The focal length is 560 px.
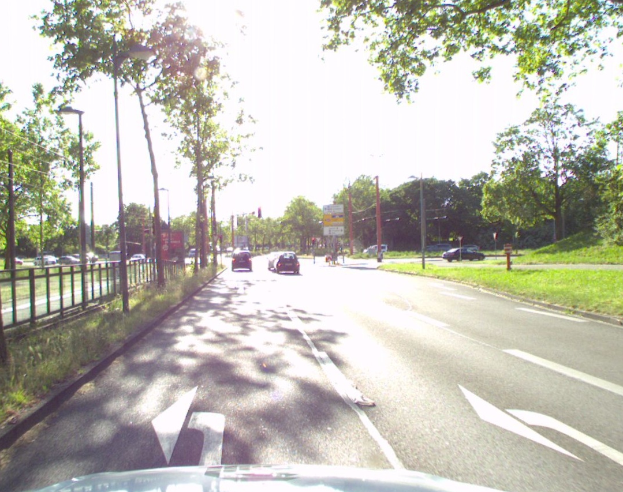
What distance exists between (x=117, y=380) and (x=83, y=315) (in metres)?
4.74

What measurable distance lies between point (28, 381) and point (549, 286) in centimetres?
1675

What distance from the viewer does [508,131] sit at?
46.1 meters

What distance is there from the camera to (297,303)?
16.8m

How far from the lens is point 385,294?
20.2 metres

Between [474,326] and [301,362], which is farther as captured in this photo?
[474,326]

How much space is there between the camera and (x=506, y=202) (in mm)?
44101

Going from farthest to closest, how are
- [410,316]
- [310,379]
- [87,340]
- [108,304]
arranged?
[410,316] > [108,304] > [87,340] > [310,379]

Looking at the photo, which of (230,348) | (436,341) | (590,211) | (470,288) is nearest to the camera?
(230,348)

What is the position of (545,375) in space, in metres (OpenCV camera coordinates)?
(2.82, 1.58, 7.33)

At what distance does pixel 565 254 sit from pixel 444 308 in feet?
74.6

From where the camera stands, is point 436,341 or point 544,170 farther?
point 544,170

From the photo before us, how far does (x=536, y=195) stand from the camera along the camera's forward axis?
46.9 meters

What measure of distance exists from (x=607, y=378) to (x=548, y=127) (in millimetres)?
44185

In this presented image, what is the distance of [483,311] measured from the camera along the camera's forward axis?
14630mm

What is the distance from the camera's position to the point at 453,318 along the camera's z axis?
1321 cm

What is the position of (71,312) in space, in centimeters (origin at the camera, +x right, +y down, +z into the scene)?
(-479, 129, 1052)

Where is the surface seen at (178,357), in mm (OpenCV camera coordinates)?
(-1969, 1598, 7890)

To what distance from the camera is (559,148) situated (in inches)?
1675

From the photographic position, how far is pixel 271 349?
8.86 m

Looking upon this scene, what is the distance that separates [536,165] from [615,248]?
55.4 ft

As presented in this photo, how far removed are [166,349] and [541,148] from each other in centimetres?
4048

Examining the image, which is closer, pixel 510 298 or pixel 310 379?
pixel 310 379
